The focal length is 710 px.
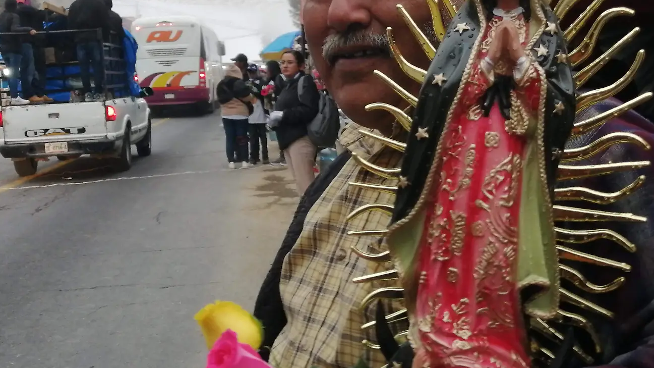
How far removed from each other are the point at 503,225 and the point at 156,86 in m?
21.0

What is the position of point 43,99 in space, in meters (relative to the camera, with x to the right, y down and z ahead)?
(-4.12, -1.23, 10.71)

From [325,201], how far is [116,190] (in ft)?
28.1

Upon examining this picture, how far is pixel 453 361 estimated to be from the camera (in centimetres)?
75

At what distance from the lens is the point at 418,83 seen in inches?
40.5

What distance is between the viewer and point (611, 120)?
930 mm

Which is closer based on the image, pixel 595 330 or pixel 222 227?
pixel 595 330

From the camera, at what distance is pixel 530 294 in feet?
2.48

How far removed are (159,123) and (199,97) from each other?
1.71 metres

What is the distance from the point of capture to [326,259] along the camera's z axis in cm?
143

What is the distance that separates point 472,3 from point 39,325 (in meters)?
4.55

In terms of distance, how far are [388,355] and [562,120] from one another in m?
0.37

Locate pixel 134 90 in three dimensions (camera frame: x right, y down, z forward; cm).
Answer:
(-334, -163, 1267)

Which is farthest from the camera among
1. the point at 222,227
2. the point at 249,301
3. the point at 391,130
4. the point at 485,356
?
the point at 222,227

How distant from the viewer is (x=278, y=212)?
7.76 m

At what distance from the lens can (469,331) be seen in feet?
2.45

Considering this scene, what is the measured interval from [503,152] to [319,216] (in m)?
0.78

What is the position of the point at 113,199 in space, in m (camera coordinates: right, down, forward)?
(-2.64, 0.19, 9.05)

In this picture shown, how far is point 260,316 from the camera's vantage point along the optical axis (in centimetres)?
159

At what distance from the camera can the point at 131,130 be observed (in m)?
11.7

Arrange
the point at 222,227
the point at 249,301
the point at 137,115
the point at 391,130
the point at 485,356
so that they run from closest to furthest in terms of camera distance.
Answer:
the point at 485,356 → the point at 391,130 → the point at 249,301 → the point at 222,227 → the point at 137,115

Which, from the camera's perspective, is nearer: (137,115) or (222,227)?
(222,227)
